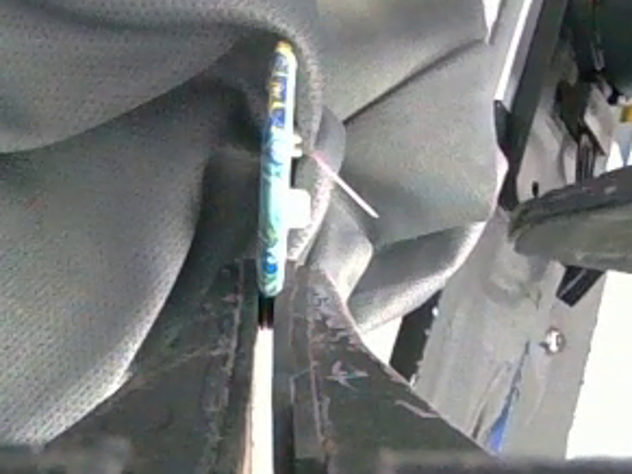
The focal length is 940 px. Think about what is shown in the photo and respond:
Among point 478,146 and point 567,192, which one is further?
point 478,146

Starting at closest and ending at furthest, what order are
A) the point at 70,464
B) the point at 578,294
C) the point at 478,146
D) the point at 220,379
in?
the point at 70,464, the point at 220,379, the point at 478,146, the point at 578,294

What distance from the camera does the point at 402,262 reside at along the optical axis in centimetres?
26.7

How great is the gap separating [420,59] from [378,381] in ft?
0.564

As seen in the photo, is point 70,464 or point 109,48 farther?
point 109,48

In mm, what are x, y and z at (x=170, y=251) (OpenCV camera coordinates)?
(-30, 3, 194)

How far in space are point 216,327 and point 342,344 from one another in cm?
1.6

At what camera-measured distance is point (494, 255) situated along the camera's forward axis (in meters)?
0.339

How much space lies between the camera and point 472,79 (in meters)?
0.265

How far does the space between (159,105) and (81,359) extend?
0.177 ft

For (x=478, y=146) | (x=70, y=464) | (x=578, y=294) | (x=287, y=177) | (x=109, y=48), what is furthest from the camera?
(x=578, y=294)

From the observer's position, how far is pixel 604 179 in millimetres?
142

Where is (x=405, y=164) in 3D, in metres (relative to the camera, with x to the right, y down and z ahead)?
(0.024, -0.020, 0.253)

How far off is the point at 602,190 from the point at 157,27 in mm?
80

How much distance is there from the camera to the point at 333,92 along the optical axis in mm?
238

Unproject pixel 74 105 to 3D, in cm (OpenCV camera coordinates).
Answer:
(-4.5, -2.5, 17.1)

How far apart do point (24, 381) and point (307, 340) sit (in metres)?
0.091

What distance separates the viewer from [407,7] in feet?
0.823

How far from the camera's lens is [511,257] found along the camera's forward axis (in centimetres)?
34.8

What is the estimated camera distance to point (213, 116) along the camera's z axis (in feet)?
0.644

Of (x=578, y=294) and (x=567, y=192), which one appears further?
(x=578, y=294)

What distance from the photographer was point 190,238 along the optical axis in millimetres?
196

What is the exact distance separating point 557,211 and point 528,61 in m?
0.220
